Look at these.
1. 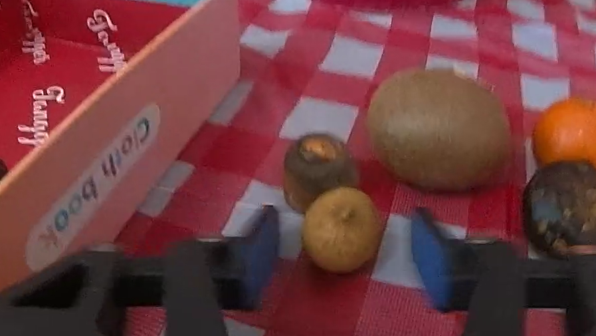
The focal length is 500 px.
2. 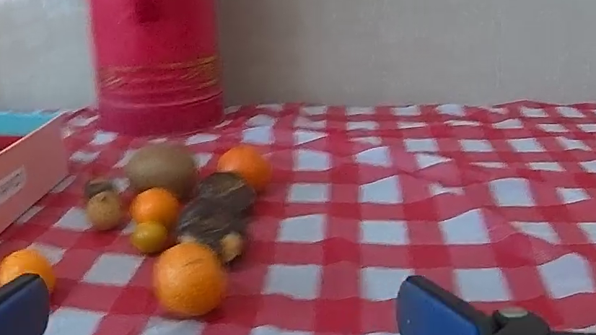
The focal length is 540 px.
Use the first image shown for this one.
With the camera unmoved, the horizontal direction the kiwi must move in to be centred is left.
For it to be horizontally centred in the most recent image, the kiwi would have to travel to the right.
